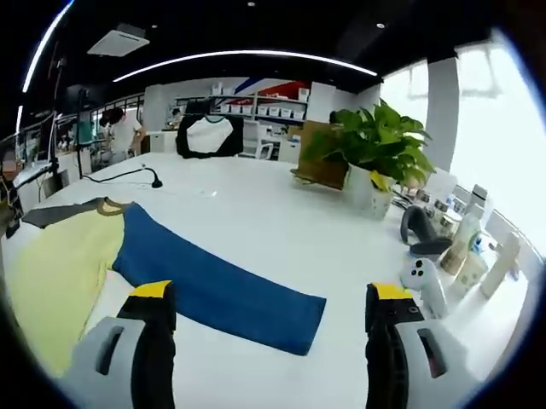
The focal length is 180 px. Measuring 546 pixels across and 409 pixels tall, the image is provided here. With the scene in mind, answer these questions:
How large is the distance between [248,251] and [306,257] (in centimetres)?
10.0

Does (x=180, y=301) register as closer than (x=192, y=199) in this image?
Yes

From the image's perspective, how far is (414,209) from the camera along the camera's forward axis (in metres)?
0.38

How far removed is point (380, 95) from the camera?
9.580 feet

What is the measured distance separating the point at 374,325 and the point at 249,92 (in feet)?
18.56

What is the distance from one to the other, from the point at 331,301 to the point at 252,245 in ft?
0.54

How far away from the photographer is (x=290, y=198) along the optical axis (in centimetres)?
53.1

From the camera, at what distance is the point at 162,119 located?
480.1 cm

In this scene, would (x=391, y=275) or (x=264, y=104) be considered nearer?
(x=391, y=275)

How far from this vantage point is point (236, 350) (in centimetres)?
13.8

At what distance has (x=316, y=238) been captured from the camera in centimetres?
35.6

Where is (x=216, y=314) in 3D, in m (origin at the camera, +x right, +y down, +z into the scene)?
(-0.064, 0.130, 0.174)

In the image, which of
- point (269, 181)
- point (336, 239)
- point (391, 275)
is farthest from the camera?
point (269, 181)

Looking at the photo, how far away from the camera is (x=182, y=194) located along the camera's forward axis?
1.524 feet

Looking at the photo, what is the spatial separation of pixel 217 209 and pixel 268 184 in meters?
0.26

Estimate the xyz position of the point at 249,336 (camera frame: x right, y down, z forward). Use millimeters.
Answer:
(-24, 145, 155)

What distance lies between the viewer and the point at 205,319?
0.17 meters

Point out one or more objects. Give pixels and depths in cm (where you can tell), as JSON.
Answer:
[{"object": "grey sleeve", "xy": [43, 213]}, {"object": "white controller", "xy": [418, 277]}, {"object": "potted plant", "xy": [371, 145], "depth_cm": 42.5}, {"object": "blue sleeve", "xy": [213, 290], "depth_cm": 20.6}]
